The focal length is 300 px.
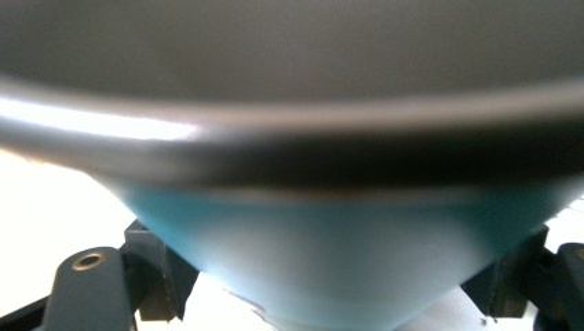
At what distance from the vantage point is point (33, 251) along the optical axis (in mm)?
167

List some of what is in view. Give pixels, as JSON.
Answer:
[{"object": "blue bowl", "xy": [331, 254]}]
